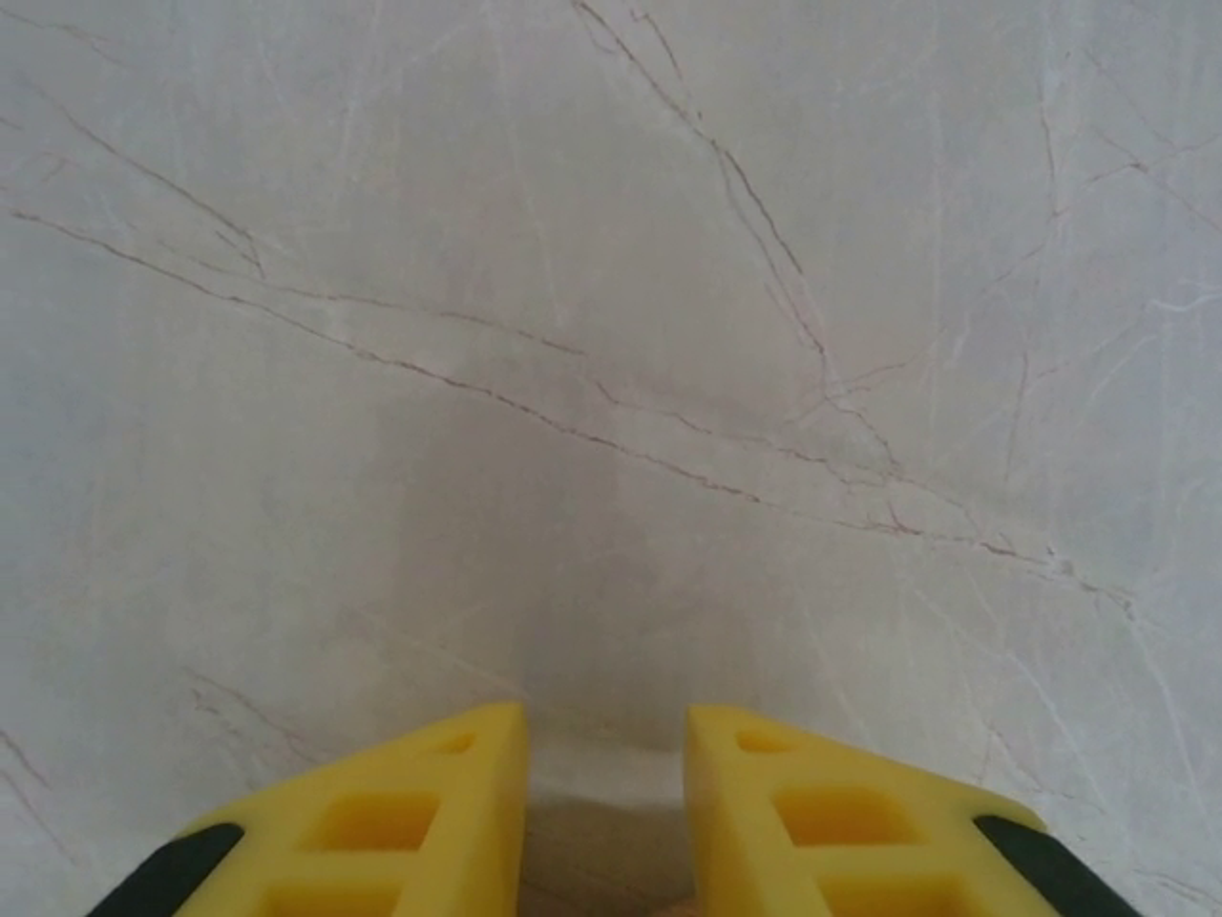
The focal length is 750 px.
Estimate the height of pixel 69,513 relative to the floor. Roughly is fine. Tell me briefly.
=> Its height is 0.00 m.
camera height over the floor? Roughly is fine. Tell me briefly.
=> The camera is at 0.09 m.
